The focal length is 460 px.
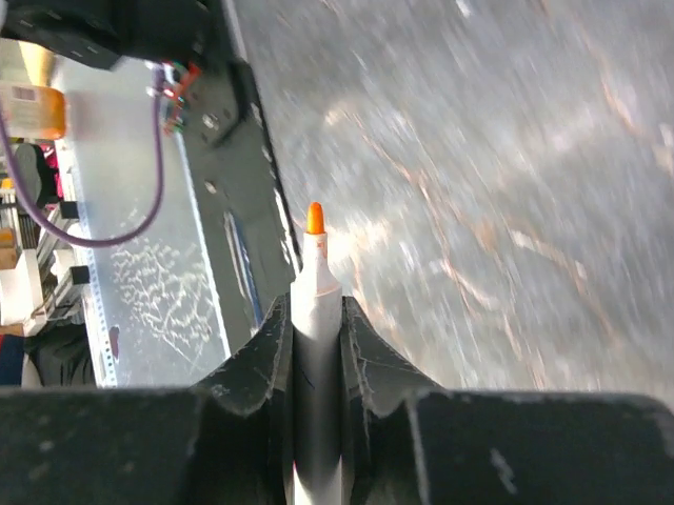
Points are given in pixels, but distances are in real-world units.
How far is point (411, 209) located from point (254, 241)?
151 millimetres

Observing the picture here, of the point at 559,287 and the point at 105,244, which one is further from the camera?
the point at 105,244

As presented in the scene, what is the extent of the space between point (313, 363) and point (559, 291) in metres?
0.123

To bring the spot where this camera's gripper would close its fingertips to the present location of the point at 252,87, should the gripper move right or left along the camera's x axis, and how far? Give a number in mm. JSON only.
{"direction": "left", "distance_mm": 58}

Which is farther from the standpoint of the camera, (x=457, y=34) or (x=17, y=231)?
(x=17, y=231)

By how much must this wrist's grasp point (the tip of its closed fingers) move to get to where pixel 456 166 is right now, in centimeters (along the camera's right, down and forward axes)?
(6.3, -5.9, 7.2)

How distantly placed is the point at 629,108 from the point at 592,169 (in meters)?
0.024

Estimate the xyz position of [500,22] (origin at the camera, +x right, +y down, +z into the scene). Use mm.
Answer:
(71, -100, 199)

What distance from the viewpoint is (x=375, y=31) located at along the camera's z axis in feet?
0.820

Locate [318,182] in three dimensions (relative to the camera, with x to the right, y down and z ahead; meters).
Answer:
(-0.012, -0.045, 0.295)

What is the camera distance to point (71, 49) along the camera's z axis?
30.6 cm

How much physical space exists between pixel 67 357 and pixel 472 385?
2.822 ft

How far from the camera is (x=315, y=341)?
0.119 meters

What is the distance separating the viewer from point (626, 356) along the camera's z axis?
17.5 centimetres

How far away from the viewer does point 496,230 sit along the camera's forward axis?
0.686 ft

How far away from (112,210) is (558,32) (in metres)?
0.561

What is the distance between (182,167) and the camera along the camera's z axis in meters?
0.428

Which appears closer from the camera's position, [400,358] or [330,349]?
[400,358]

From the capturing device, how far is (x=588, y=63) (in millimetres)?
176

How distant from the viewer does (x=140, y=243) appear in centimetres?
52.3

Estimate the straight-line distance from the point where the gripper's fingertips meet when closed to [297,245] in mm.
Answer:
171

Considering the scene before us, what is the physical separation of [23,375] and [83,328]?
0.168 m

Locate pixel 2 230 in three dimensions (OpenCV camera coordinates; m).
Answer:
(-2.388, -0.155, 3.161)

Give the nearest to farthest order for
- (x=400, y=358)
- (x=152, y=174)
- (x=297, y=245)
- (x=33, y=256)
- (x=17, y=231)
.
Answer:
(x=400, y=358)
(x=297, y=245)
(x=152, y=174)
(x=33, y=256)
(x=17, y=231)

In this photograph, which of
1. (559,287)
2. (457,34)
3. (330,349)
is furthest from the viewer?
(457,34)

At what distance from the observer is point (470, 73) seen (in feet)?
0.695

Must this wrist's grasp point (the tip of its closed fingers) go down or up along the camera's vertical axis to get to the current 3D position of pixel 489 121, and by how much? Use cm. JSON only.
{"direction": "up", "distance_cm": 7.6}
